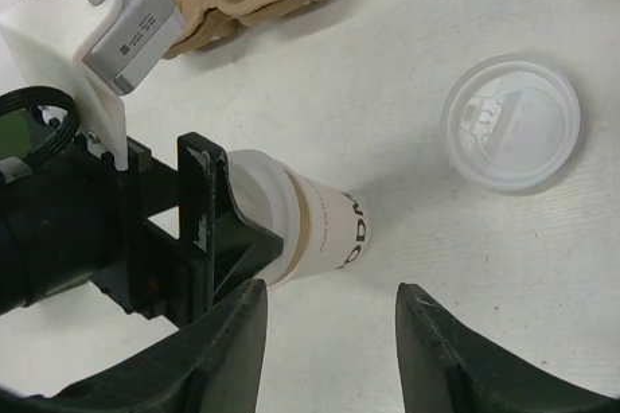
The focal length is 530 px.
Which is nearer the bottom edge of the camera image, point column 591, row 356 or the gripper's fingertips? Point column 591, row 356.
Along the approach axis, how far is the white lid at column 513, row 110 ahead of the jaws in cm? 21.7 cm.
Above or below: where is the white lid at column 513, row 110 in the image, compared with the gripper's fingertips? Above.
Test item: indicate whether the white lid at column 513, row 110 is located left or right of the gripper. Right.
